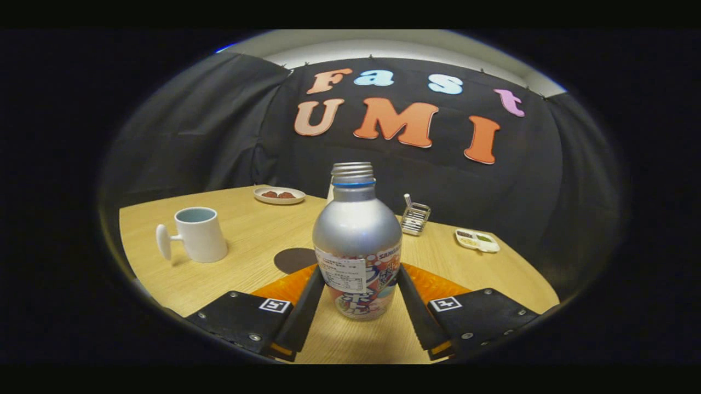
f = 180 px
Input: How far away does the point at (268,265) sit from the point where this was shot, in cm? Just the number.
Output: 25.4
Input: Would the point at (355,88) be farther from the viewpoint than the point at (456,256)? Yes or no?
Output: yes
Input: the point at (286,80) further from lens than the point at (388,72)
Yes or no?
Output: yes
